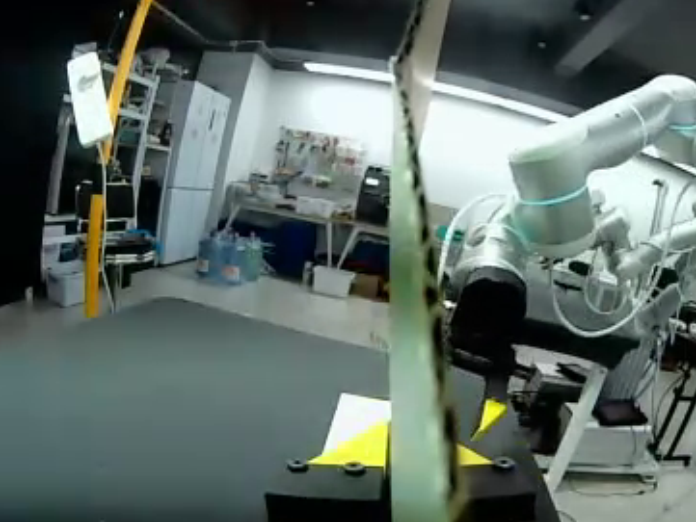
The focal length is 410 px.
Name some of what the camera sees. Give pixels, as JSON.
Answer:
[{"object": "box", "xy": [428, 309]}]

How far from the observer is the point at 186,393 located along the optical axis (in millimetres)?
445

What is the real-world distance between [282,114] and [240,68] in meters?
0.851

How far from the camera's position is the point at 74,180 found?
2565 millimetres

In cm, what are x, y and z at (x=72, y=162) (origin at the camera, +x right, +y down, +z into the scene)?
(-211.3, -74.9, 251.1)

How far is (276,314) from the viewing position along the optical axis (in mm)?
3251

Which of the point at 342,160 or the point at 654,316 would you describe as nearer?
the point at 654,316

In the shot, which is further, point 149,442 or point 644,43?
point 644,43

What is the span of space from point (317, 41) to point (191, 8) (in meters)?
1.774

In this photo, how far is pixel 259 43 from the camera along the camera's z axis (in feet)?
14.745

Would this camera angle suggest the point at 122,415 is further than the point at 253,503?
Yes

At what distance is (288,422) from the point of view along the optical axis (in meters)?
0.433

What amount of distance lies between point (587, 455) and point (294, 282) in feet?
11.591

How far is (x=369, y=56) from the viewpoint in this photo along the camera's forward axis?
451.4 centimetres

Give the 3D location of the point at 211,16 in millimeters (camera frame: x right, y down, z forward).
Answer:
(-1932, -3256, 4537)

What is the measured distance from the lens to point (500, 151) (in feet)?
14.946

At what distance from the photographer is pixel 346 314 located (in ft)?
11.717

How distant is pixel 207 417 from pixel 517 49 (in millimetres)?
5060
